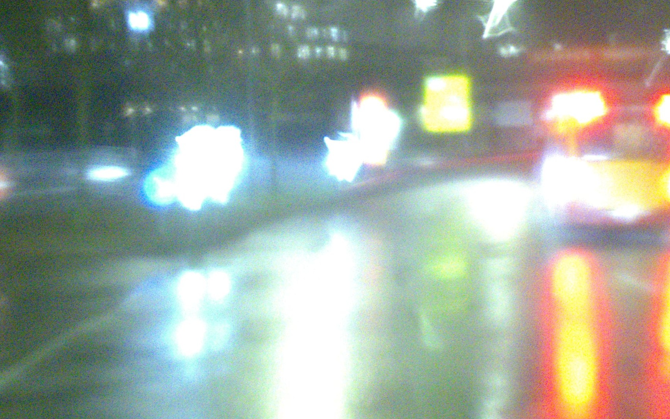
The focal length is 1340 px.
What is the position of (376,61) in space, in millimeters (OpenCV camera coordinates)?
(2364, -8433, 76755)

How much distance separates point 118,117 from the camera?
972 inches

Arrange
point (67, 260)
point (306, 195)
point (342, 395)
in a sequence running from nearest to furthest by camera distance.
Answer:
point (342, 395), point (67, 260), point (306, 195)

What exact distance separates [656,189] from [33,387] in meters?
21.0

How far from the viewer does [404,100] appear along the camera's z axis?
76.9m

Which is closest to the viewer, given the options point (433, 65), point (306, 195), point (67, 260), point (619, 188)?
point (67, 260)

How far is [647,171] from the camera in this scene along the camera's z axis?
2809 cm

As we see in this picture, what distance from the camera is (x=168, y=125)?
2487 cm

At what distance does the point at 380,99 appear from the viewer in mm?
68432

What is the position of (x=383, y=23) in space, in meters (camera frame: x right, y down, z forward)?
(2.79, -10.51, 76.29)

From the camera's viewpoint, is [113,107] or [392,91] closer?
[113,107]

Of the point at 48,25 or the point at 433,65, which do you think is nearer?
the point at 48,25

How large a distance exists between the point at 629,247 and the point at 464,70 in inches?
1922

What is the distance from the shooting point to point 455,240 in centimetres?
7686

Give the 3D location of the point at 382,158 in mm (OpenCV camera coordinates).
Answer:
(2445, -2605, 68716)

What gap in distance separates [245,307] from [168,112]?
37.2ft

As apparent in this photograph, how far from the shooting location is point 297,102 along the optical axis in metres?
48.5

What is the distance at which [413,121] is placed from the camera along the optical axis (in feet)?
253

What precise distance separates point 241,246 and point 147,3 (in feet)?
17.1

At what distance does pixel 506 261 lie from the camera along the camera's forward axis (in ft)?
251

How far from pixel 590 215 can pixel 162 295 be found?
30.6ft

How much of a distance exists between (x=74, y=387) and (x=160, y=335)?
623 inches

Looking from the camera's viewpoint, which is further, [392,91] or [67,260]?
[392,91]
